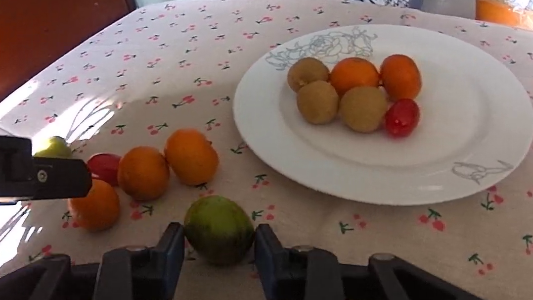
the orange at pixel [191, 155]_width: 3 cm
object width the green fruit at pixel [218, 228]: 3 cm
less depth (the plate at pixel [473, 132] vs the green fruit at pixel [218, 228]): The green fruit
